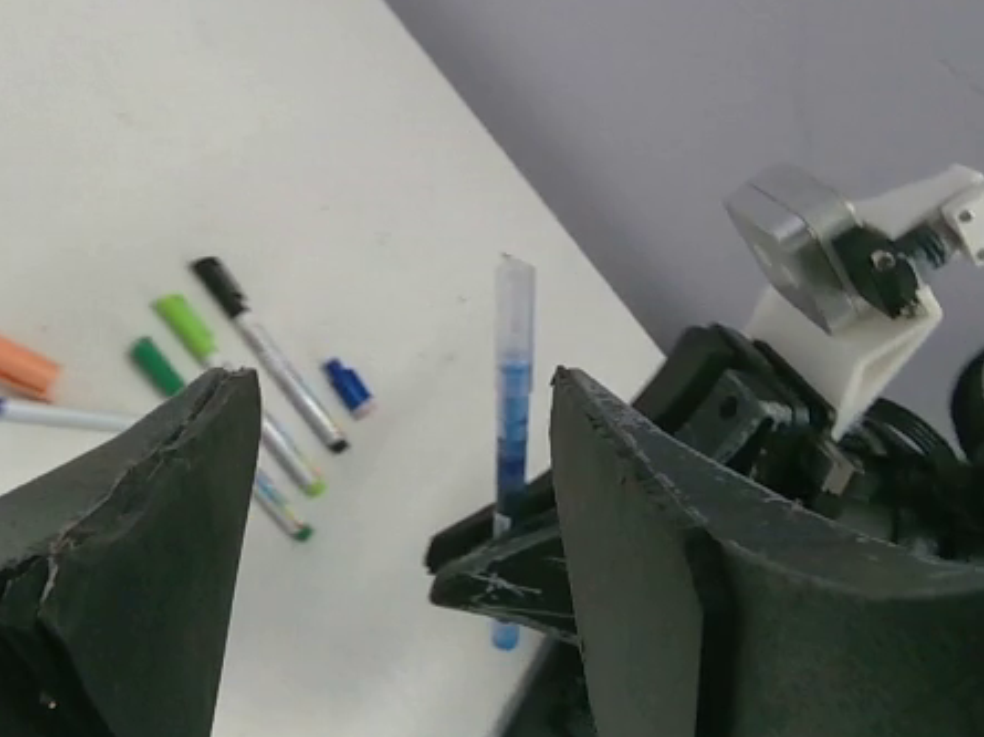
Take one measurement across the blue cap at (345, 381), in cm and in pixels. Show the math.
Actual size ≈ 3.9 cm
Edges: (330, 358), (366, 412)
Size in pixels = √((366 - 330)² + (412 - 358)²) = 65 px
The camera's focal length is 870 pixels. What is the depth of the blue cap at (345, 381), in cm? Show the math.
Depth = focal length · actual size / size in pixels = 870 · 3.9 / 65 = 52.2 cm
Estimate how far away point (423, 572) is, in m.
0.511
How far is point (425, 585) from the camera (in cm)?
50.7
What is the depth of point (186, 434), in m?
0.108
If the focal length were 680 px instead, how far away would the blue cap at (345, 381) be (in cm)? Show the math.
Depth = focal length · actual size / size in pixels = 680 · 3.9 / 65 = 40.8 cm
